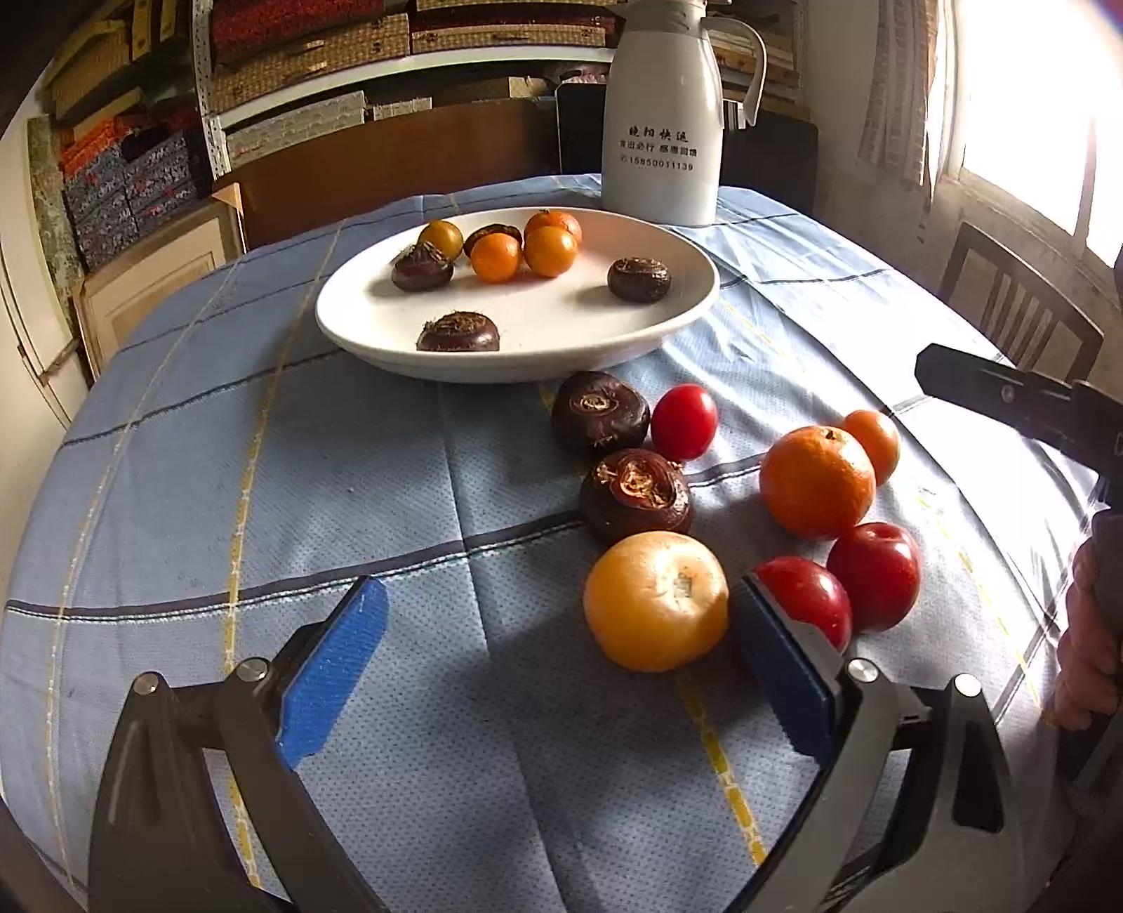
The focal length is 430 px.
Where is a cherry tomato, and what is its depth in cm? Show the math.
Pixel: (684, 420)
Edge pixels: (684, 384), (684, 461)
Size in pixels = 461 − 384 = 77 px
Real size ≈ 3.2 cm
Depth = focal length × real size ÷ size in pixels = 430 × 3.2 ÷ 77 = 17.9 cm
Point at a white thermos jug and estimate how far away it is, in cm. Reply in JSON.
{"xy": [660, 156], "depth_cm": 35.7}
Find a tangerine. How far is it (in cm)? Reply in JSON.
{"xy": [816, 473], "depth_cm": 12.8}
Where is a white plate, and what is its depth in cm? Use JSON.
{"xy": [563, 324], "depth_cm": 24.4}
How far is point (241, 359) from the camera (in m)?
0.255
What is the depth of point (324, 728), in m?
0.067
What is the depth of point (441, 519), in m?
0.162
